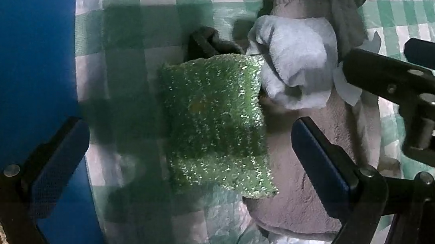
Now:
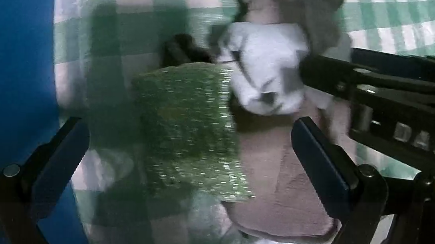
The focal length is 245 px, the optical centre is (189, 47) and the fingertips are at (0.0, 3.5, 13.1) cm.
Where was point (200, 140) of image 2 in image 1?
[228, 134]
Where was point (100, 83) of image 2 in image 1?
[123, 76]
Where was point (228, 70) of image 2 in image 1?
[259, 62]
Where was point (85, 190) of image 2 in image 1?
[103, 186]
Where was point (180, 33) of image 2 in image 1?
[205, 26]
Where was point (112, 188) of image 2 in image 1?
[131, 184]
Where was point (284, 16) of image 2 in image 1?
[311, 11]
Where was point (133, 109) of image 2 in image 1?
[157, 102]
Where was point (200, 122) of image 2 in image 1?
[229, 115]
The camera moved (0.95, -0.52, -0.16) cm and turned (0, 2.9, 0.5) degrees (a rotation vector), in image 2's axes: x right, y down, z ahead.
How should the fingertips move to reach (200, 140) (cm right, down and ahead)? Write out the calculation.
Same point in image 1: (228, 134)
Lens distortion: too large to triangulate
Estimated depth ≈ 14.1 cm
Right of the camera ≈ 0.7 cm
Down from the camera ≈ 5.7 cm
Offset = (right, down, depth) - fingertips = (0.7, 5.7, 14.1) - (0.0, 3.5, 13.1) = (0.7, 2.2, 1.0) cm
Is that point where the fingertips would close? no
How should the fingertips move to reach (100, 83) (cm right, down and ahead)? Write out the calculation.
Same point in image 1: (123, 76)
Lens distortion: too large to triangulate
Estimated depth ≈ 17.8 cm
Right of the camera ≈ -6.8 cm
Down from the camera ≈ 2.8 cm
Offset = (right, down, depth) - fingertips = (-6.8, 2.8, 17.8) - (0.0, 3.5, 13.1) = (-6.8, -0.7, 4.7) cm
Is that point where the fingertips would close? no
